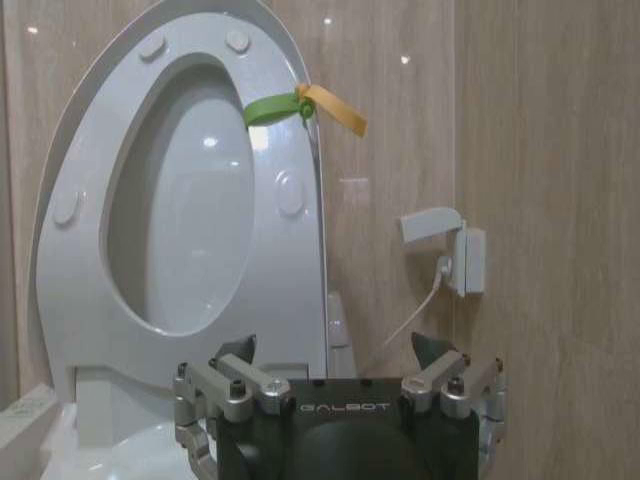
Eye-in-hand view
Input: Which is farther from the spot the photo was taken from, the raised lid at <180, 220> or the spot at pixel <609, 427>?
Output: The raised lid at <180, 220> is the farther one.
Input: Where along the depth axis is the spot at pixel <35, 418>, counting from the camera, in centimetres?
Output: I'd say 45.5 cm.
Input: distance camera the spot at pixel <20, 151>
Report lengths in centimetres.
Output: About 80.1 cm from the camera.
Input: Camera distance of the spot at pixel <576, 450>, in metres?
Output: It's 0.394 m away.
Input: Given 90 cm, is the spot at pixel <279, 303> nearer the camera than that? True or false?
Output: true
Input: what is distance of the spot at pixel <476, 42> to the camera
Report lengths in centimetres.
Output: Somewhere near 64.2 cm.
